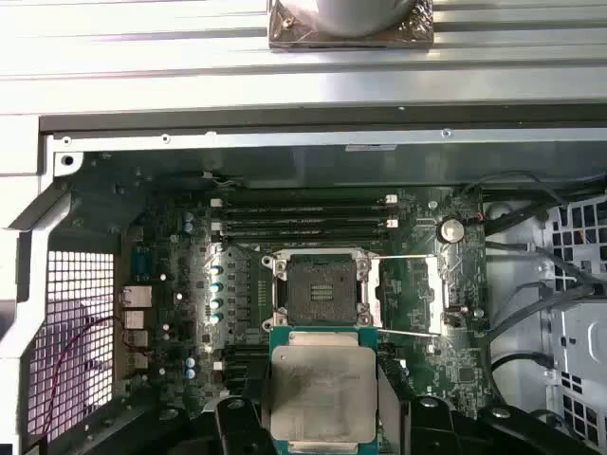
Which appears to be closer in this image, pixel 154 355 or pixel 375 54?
pixel 154 355

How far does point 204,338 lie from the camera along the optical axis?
1.057ft

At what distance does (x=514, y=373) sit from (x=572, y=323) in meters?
0.113

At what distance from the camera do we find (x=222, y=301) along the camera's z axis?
324 mm

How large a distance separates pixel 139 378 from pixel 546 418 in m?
0.352

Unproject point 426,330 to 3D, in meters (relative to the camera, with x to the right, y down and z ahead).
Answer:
(0.107, 0.084, 0.320)

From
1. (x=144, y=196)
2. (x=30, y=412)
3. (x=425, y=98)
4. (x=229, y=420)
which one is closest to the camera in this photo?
(x=229, y=420)

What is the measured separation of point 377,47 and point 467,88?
3.77 inches

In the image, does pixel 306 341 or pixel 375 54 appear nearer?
pixel 306 341

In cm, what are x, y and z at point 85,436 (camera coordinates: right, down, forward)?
(-14.3, 13.6, 24.6)

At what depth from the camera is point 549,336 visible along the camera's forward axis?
0.332 m

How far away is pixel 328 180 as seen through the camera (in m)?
0.311

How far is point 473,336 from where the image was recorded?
32.0 centimetres

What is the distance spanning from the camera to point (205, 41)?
0.371 meters

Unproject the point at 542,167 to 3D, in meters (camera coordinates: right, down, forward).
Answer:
(0.178, -0.048, 0.275)

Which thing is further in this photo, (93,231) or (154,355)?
(154,355)

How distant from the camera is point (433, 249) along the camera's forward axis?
1.070 feet

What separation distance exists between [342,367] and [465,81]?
32.1 cm

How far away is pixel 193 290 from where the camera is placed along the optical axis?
0.327 meters

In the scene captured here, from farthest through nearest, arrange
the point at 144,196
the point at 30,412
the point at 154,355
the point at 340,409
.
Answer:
the point at 154,355 → the point at 144,196 → the point at 30,412 → the point at 340,409

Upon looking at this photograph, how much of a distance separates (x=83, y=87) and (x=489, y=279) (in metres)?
0.426

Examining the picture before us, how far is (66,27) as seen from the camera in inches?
14.65

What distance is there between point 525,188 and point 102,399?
1.289ft
